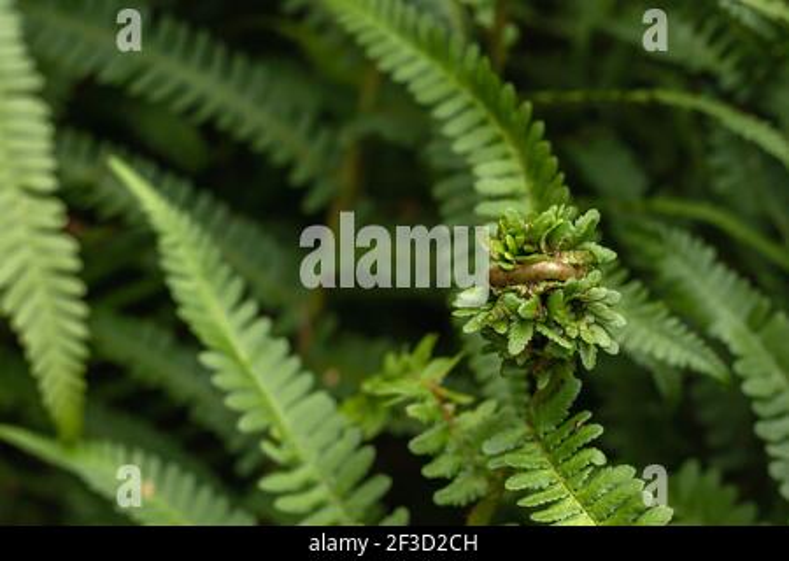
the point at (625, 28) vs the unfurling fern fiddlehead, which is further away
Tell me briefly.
The point at (625, 28).
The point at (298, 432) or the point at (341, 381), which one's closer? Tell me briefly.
The point at (298, 432) is closer to the camera.
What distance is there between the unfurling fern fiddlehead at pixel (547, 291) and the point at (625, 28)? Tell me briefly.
I'd say 11.2 in.
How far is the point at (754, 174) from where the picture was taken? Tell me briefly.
30.0 in or so.
